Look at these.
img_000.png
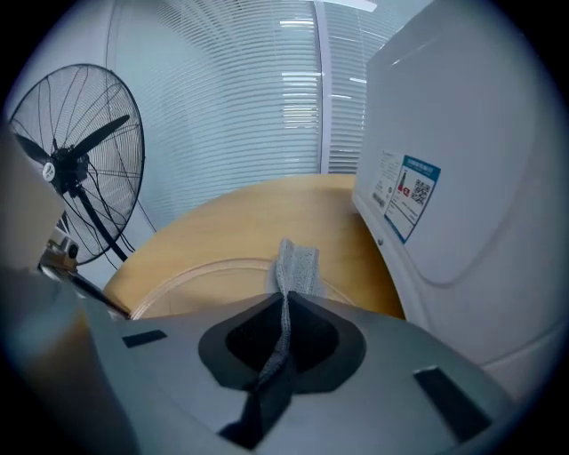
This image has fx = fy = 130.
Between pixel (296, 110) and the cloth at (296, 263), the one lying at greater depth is pixel (296, 110).
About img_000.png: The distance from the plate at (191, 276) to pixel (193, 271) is 0.008 m.
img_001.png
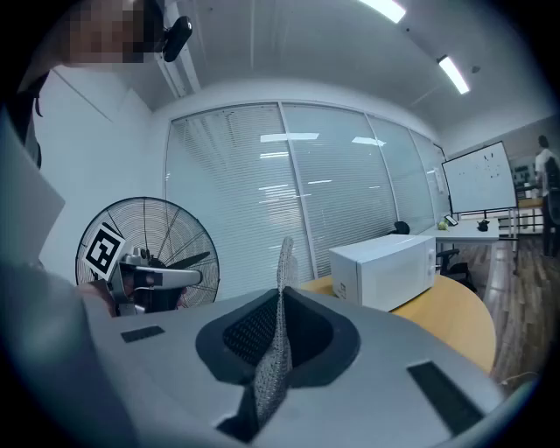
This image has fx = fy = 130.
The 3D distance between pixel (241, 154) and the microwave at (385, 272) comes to 1.161 m.
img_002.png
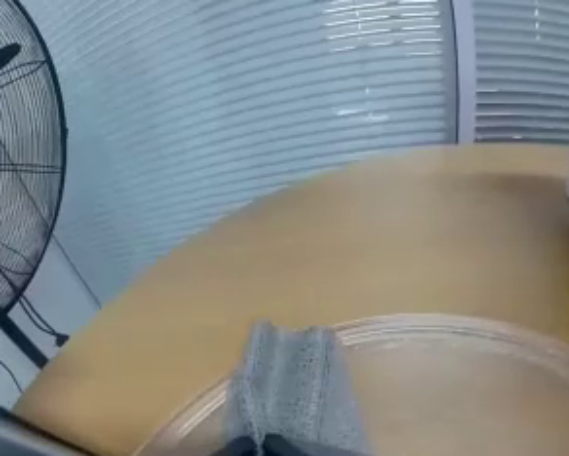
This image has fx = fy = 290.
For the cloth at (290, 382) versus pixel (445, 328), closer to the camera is the cloth at (290, 382).
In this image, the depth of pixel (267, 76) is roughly 0.537 m.
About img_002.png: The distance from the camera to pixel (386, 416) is 0.104 m.
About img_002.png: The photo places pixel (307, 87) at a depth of 0.537 m.
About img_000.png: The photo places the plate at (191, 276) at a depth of 0.136 m.
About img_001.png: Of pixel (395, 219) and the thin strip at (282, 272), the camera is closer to the thin strip at (282, 272).
